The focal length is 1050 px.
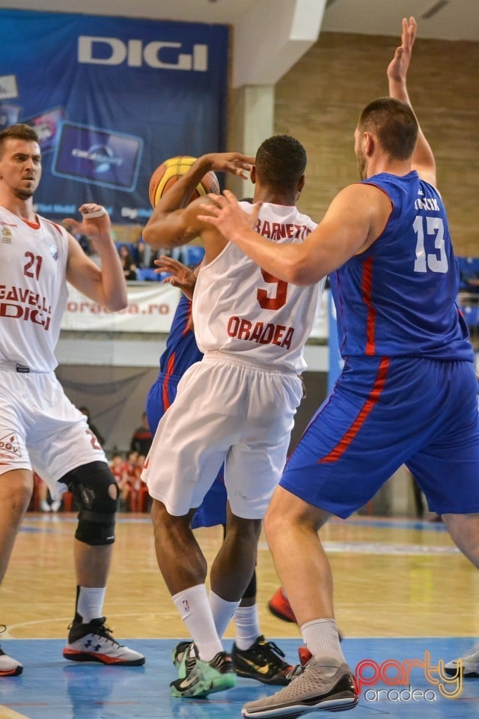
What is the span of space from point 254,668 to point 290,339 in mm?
1514

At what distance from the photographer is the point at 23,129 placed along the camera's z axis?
5.38 m

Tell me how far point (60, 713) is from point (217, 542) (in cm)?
876

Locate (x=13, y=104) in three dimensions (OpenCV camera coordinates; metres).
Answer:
(-4.19, -4.72, 19.50)

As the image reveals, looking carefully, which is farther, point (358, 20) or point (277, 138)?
point (358, 20)

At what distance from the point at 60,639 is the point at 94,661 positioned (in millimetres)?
652

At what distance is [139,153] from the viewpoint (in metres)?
19.9

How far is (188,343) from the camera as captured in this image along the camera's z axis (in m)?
5.34

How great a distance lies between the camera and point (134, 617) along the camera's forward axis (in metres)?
6.53

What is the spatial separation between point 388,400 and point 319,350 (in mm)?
15725

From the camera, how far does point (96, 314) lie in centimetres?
1839

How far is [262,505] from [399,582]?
479 centimetres

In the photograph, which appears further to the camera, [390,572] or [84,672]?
[390,572]

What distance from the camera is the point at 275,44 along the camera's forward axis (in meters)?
18.5

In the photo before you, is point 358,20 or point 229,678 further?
point 358,20

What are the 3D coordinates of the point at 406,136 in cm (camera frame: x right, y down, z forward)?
(63, -84, 396)

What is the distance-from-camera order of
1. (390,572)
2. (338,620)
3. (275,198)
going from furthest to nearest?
(390,572) > (338,620) > (275,198)

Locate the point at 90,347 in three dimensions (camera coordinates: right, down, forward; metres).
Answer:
(-2.66, -0.22, 18.78)

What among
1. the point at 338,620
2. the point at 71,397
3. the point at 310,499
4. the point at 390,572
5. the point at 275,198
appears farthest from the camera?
the point at 71,397

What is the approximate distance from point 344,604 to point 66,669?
296 centimetres

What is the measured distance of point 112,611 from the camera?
6.79m

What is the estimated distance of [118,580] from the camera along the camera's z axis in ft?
28.1

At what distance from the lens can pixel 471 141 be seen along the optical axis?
2198 centimetres
